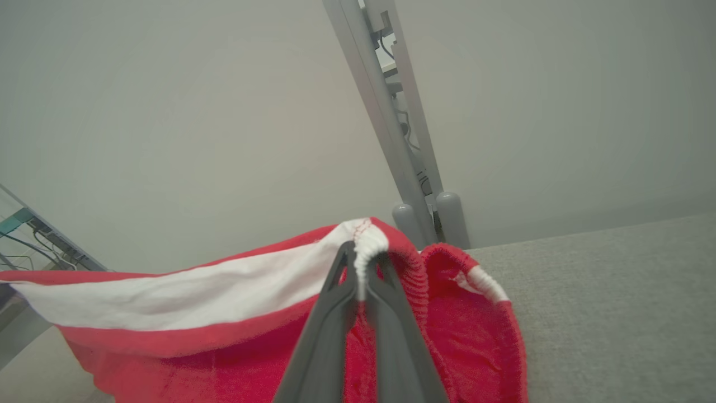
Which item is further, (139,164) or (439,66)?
(139,164)

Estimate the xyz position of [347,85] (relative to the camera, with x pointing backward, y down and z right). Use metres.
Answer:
(-0.349, -0.146, -0.013)

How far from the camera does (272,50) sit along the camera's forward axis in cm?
34.2

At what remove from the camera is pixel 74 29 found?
364 millimetres

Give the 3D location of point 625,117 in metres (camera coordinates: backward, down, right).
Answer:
(-0.292, -0.092, 0.297)

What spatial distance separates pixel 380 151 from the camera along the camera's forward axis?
0.39 metres

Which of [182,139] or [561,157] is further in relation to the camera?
[182,139]

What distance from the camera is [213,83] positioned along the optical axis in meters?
0.38

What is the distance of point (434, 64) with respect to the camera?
0.31 metres

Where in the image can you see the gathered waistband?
[414, 268]

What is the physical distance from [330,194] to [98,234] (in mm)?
620

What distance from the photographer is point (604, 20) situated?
0.25 metres

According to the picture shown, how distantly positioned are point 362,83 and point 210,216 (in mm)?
391

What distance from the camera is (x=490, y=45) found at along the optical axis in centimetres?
29.0

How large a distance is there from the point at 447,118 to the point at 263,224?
36.7 cm

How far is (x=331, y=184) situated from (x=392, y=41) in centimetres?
21.5

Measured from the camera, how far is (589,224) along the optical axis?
0.37 m

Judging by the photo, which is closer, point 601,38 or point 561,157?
point 601,38
